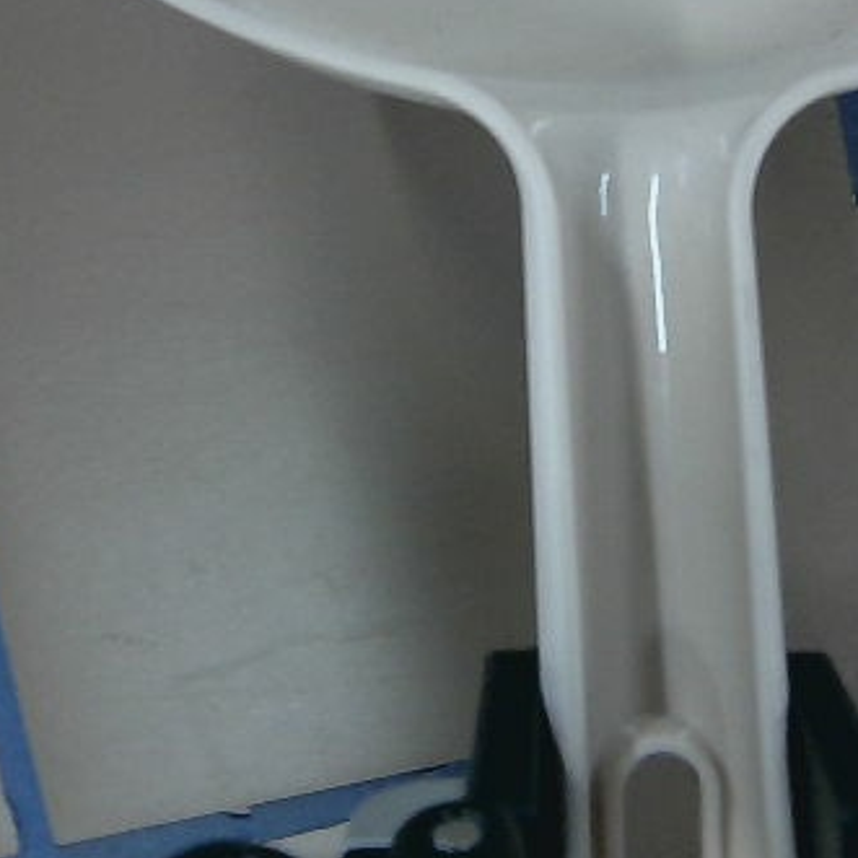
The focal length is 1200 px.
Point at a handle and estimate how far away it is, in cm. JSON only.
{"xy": [657, 581], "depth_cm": 15.6}
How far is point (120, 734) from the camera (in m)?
0.31
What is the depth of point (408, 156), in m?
0.30
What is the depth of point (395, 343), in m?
0.30
